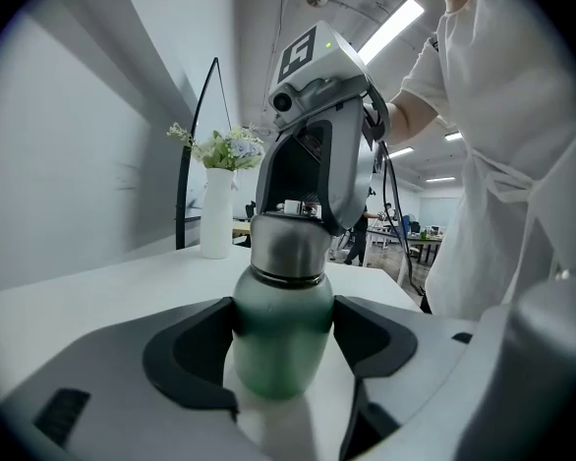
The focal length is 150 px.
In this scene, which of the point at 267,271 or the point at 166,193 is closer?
the point at 267,271

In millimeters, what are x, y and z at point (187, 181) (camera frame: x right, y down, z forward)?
(-419, -203, 524)

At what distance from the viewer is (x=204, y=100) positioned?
1.727 ft

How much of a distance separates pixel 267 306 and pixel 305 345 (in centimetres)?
4.1

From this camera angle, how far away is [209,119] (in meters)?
0.66

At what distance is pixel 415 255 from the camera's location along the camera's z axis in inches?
141.69

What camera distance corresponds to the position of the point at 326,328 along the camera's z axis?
9.7cm

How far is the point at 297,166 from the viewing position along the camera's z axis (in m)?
0.15

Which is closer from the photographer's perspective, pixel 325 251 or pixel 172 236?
pixel 325 251

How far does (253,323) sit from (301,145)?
16.1 cm

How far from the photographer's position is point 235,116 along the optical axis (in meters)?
2.24

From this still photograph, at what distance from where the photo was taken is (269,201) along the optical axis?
12.9 centimetres

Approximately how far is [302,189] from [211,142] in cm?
30.6

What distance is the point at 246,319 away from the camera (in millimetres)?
90

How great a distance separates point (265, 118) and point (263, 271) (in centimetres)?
421.1

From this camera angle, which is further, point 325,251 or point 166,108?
point 166,108

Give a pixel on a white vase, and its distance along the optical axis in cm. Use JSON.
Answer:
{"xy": [214, 212], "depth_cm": 35.6}

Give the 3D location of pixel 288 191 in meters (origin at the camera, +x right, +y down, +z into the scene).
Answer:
(0.001, -0.041, 0.151)

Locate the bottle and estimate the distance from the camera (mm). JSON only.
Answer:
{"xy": [283, 320], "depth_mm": 85}
